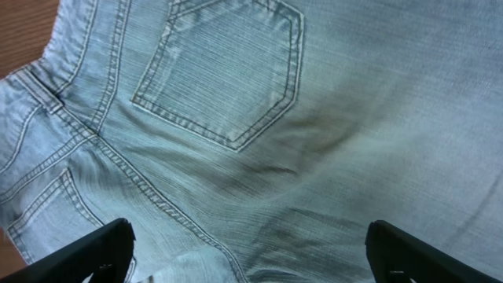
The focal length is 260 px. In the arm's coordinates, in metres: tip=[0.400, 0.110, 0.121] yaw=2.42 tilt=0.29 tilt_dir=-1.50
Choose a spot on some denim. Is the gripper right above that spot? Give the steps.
Denim: at (252, 124)
Where the gripper would land: (281, 148)
Error right in the image ≈ -0.026 m
Error up in the image ≈ 0.020 m
Image right, in the arm's axes = (cos(yaw), sin(yaw)) = (cos(2.42), sin(2.42)) = (-0.751, 0.661)
Image up, in the arm's axes = (-sin(yaw), cos(yaw)) = (-0.661, -0.751)
Move = error right * image right + error up * image up = -0.026 * (-0.751, 0.661) + 0.020 * (-0.661, -0.751) = (0.006, -0.032) m
New position = tip + move = (0.400, 0.110) + (0.006, -0.032) = (0.406, 0.078) m
Length of the move = sqrt(0.006^2 + (-0.032)^2) = 0.033 m
Lined up (within 0.02 m)? 0.033 >= 0.02, so no
